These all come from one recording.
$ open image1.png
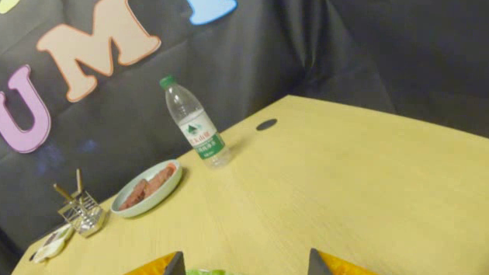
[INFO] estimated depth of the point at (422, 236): 0.17 metres
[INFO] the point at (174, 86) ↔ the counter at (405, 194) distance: 0.47 metres
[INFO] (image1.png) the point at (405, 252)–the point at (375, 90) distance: 0.83 metres
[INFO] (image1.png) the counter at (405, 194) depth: 0.23 metres
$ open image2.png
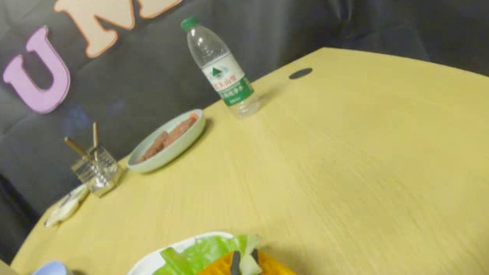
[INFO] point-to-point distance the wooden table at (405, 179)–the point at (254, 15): 0.74 metres
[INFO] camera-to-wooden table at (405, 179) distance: 0.18 metres
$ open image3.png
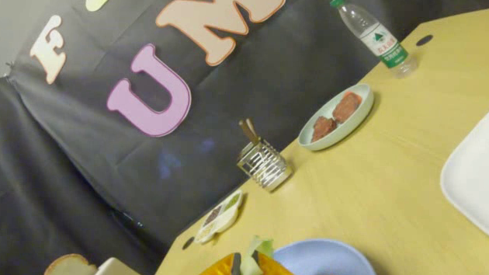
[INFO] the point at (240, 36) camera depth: 0.81 metres
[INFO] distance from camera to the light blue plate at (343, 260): 0.19 metres
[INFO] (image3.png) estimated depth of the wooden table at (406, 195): 0.23 metres
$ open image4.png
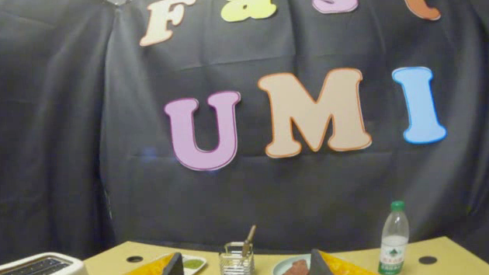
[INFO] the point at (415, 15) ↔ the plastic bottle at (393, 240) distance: 1.06 metres
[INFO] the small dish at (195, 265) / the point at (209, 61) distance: 0.87 metres
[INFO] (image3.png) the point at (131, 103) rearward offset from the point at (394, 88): 0.43 metres
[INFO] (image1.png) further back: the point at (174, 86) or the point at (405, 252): the point at (174, 86)
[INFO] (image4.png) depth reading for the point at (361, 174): 0.81 metres
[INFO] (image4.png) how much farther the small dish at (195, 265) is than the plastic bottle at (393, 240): 0.21 metres
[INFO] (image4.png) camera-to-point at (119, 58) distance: 1.15 metres
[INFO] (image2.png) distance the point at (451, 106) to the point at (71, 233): 0.70 metres
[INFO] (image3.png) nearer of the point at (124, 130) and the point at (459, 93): the point at (459, 93)
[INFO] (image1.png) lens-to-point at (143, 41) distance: 0.77 metres
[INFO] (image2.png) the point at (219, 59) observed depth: 0.45 metres
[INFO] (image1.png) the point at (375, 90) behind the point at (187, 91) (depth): 0.32 metres
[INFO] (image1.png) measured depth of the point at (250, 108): 0.86 metres
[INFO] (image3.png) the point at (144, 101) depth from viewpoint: 0.91 metres
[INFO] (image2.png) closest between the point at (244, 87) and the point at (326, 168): the point at (326, 168)
